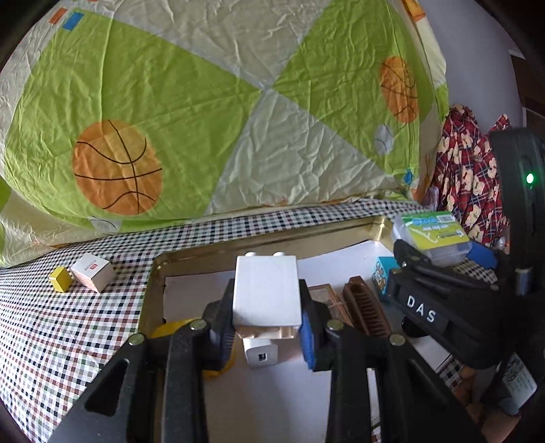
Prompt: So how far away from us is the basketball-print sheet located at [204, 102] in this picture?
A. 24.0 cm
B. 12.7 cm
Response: A

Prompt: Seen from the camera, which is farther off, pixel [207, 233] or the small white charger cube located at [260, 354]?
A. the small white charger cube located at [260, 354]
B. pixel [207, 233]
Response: B

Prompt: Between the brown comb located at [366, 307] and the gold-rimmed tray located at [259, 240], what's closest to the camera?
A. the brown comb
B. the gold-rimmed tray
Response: A

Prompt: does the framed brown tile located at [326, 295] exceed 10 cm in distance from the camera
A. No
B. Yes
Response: B

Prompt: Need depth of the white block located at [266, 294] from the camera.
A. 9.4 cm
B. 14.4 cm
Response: A

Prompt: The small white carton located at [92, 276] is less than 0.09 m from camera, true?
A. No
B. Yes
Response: A

